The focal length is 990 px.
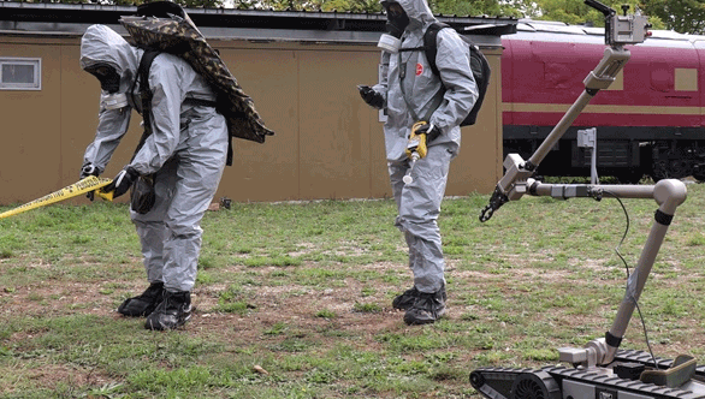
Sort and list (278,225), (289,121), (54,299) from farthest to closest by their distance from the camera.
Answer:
(289,121) → (278,225) → (54,299)

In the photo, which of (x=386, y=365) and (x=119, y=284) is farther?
(x=119, y=284)

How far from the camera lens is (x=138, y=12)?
607 centimetres

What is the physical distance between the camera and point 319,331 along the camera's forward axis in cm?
572

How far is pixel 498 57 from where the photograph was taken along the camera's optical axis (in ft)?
52.9

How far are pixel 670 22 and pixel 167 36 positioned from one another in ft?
107

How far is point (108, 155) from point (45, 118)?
899cm

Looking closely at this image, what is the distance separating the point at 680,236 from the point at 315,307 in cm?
545

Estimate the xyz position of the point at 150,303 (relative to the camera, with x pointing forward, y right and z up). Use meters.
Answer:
(6.18, -1.26, -0.65)

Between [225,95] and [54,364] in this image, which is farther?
[225,95]

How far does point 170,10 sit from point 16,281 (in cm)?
285

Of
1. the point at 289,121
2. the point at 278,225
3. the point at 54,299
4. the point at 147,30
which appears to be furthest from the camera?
the point at 289,121

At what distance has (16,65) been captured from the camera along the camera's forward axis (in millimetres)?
14317

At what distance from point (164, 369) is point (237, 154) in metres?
10.4

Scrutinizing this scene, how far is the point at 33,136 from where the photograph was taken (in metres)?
14.3

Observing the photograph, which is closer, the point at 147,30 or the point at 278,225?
the point at 147,30

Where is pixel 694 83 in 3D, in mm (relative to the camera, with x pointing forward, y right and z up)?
(21268, 7348, 2492)

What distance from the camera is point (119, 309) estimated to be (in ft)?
20.4

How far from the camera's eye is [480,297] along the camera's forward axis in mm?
6805

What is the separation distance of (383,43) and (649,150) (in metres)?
16.4

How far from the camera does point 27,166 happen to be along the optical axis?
14.3 metres

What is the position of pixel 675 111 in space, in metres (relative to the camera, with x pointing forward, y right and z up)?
(21.04, 6.86, 1.88)

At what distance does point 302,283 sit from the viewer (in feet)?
25.0
